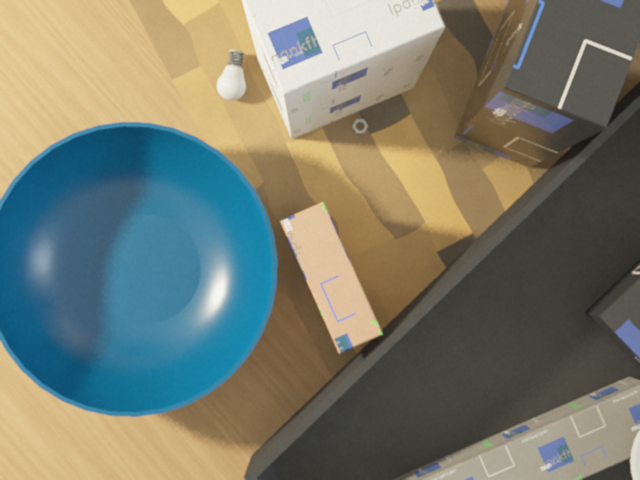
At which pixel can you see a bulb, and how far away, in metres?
(232, 77), 0.669 metres

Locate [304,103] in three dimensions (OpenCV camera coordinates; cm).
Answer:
(-0.9, -8.3, 57.0)

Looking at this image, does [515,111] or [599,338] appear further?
[599,338]

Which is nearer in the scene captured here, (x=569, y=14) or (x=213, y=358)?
(x=569, y=14)

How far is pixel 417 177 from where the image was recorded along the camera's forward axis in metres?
0.687

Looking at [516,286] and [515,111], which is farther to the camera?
[516,286]

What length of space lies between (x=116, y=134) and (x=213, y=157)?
6.8cm

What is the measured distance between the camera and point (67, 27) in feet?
2.265

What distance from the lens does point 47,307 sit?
663mm

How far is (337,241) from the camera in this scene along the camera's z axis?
0.610 meters

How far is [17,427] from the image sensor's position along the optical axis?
2.229ft

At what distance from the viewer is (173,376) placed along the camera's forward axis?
65.5 centimetres

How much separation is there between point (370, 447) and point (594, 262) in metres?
0.210

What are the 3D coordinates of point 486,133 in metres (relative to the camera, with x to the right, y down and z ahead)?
(0.111, -0.071, 0.629)

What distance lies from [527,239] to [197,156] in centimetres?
24.4

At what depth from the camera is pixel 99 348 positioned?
66.8cm

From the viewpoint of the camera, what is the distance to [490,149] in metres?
0.676

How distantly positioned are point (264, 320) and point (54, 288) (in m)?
0.162
